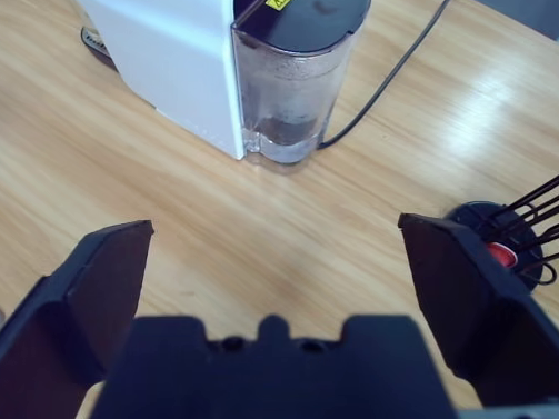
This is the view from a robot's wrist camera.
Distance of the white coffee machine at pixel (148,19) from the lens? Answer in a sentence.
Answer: The depth of the white coffee machine at pixel (148,19) is 277 mm.
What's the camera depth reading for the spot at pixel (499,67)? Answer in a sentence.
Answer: From the lens, the spot at pixel (499,67) is about 463 mm away.
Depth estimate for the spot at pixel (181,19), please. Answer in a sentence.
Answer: The spot at pixel (181,19) is at a depth of 254 mm.
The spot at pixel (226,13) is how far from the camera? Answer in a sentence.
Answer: The range from the camera to the spot at pixel (226,13) is 229 mm.
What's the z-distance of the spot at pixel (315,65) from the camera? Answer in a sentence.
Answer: The z-distance from the camera to the spot at pixel (315,65) is 240 mm.
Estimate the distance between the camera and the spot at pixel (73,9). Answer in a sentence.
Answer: Along the camera's viewing axis, the spot at pixel (73,9) is 470 mm out.
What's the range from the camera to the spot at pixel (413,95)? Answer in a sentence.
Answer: The spot at pixel (413,95) is at a depth of 437 mm.
